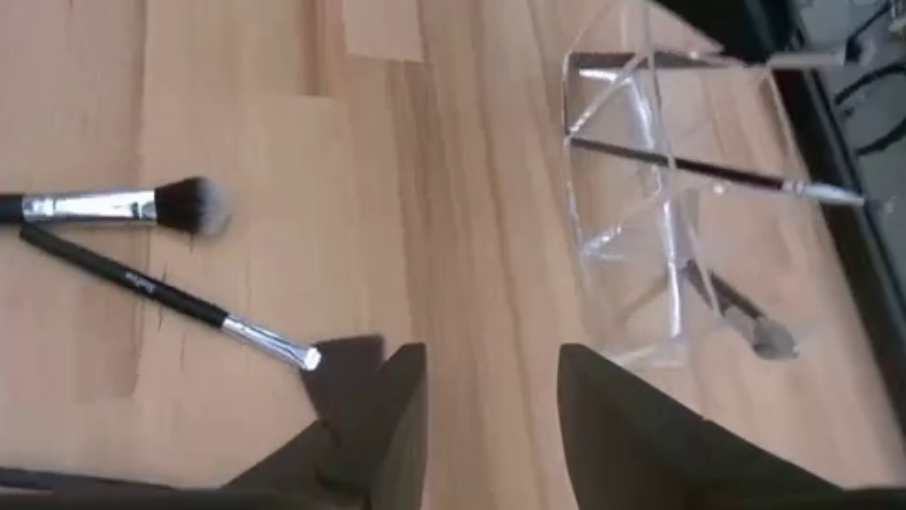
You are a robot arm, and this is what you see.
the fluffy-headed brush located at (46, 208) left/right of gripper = left
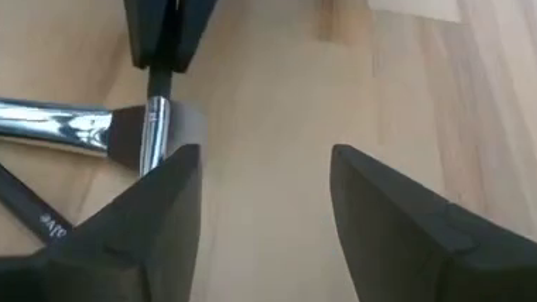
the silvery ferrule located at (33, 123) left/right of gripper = left
